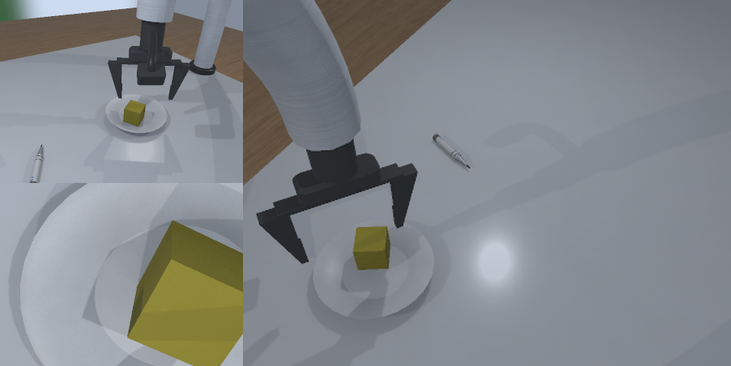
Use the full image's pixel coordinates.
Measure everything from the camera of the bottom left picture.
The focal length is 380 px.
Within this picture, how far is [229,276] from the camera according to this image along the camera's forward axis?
13.9 cm

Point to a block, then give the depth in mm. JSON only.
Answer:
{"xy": [194, 299], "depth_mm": 137}

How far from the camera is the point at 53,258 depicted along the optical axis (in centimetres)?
17.1

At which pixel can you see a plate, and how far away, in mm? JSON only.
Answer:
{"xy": [110, 264], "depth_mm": 179}

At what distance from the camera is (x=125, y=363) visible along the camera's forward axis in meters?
0.20

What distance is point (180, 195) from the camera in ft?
0.49
